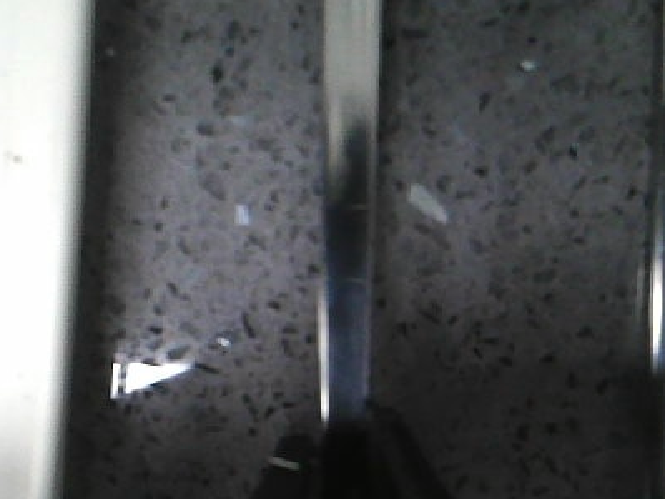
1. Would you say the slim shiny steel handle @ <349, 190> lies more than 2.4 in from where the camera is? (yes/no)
Yes.
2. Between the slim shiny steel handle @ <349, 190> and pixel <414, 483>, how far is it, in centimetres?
About 4.6 cm.
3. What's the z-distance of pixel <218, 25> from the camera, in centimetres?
About 12.2 cm.
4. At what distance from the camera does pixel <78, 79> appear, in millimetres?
About 114 mm.
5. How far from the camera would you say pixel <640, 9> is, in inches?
About 4.9 in.
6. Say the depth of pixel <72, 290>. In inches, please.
About 4.8 in.
